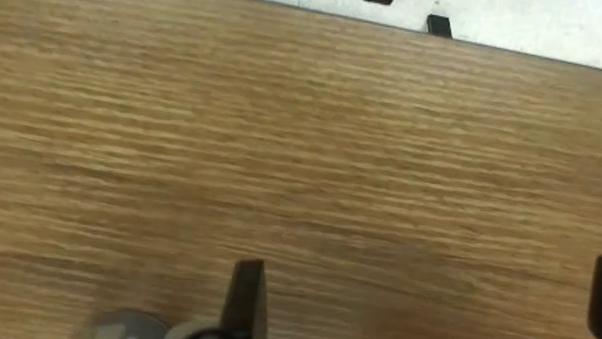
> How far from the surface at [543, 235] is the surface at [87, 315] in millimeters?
187
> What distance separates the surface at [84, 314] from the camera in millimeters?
238
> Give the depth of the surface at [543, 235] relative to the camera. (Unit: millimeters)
242
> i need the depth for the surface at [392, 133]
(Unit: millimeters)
232
